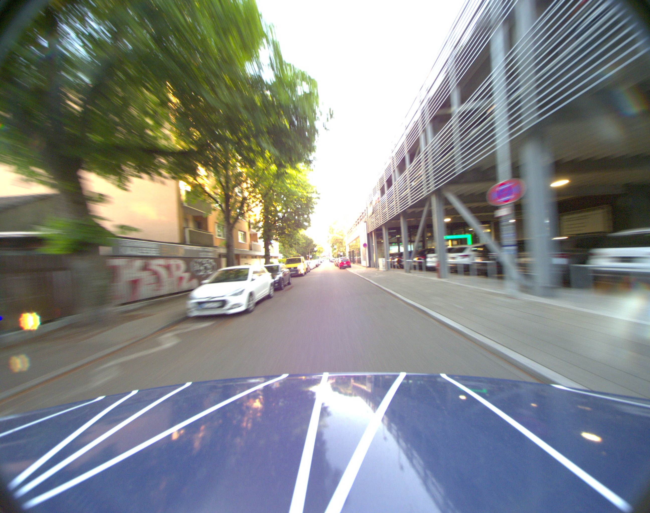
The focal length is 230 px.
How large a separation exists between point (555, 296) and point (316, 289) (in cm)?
885

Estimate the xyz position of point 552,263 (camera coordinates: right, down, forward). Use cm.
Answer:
(571, 10, 575)

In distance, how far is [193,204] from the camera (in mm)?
13841

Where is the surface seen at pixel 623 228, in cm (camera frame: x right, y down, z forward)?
(2110, -219, 1620)

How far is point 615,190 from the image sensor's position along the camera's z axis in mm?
16019

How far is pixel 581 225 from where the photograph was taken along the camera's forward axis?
61.1 feet

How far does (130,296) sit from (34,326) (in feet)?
8.65

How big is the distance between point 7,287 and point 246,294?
16.1 feet

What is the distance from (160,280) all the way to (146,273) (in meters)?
0.77

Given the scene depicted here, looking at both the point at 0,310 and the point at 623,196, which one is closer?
the point at 0,310

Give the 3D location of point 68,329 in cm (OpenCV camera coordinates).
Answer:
(-680, 186, 603)

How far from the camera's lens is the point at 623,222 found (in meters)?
16.2

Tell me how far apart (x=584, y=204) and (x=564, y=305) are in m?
20.8

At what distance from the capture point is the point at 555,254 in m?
5.70

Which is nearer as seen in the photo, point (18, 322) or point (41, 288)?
point (18, 322)

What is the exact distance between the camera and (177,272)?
34.3ft

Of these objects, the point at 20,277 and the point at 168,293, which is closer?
the point at 20,277

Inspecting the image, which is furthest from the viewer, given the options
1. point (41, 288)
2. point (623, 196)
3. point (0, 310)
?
point (623, 196)

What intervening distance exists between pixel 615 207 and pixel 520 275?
61.9ft

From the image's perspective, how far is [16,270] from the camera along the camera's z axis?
510 cm

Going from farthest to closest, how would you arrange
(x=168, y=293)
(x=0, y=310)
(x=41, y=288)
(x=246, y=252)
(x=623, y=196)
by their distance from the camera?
(x=246, y=252), (x=623, y=196), (x=168, y=293), (x=41, y=288), (x=0, y=310)

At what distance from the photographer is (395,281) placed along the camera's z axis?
12.8 metres

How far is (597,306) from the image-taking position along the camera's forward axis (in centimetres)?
526
